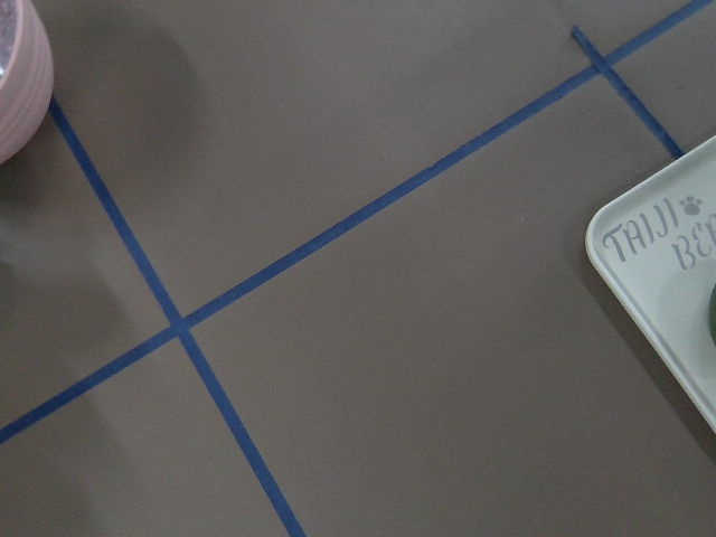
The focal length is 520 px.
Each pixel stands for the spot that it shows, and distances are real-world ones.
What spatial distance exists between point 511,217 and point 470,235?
0.035m

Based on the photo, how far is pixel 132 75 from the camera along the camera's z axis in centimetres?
43.4

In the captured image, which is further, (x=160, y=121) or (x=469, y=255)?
(x=160, y=121)

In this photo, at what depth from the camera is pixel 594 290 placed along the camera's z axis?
0.389 meters

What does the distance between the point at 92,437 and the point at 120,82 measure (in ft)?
0.935

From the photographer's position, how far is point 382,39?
432 millimetres

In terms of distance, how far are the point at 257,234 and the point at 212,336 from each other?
85 mm

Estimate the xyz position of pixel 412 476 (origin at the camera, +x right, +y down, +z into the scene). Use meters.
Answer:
(0.038, 0.145, 0.369)

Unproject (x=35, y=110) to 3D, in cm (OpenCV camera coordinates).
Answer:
(-23.6, -11.8, 37.9)

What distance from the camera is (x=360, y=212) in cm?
40.6

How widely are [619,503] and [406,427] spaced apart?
15.6cm

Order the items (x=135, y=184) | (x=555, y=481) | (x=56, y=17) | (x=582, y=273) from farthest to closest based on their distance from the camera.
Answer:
(x=56, y=17)
(x=135, y=184)
(x=582, y=273)
(x=555, y=481)

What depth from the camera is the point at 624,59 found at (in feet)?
1.386

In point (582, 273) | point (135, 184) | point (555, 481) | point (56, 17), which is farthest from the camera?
point (56, 17)

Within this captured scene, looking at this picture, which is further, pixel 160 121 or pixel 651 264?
pixel 160 121

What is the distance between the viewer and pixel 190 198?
41.2 centimetres

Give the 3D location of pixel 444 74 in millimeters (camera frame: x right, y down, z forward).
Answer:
(70, -161, 425)

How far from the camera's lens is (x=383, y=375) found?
38.2cm

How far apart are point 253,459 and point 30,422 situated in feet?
0.556

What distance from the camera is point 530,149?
41.1 centimetres

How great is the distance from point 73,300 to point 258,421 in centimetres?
17.2

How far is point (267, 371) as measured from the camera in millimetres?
386

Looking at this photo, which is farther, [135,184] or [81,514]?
[135,184]
